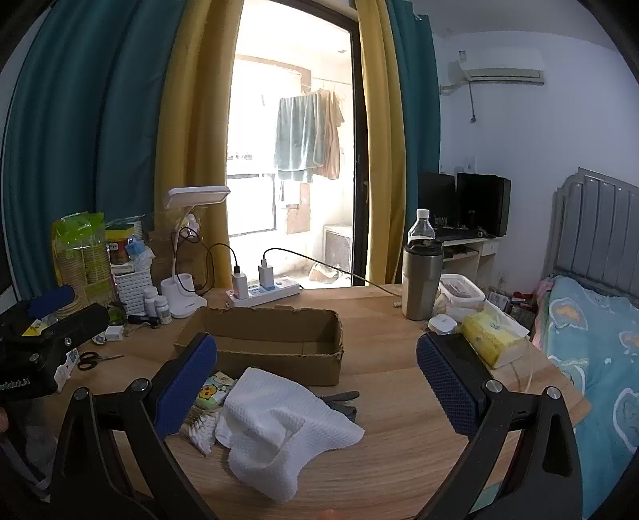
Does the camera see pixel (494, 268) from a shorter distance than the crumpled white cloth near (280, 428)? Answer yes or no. No.
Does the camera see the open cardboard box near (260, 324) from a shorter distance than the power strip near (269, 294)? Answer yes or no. Yes.
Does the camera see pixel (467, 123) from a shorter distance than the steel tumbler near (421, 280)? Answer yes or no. No.
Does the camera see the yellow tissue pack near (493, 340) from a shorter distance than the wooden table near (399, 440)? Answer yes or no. No.
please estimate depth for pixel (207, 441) 0.211 meters.
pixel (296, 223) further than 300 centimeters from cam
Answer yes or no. No.
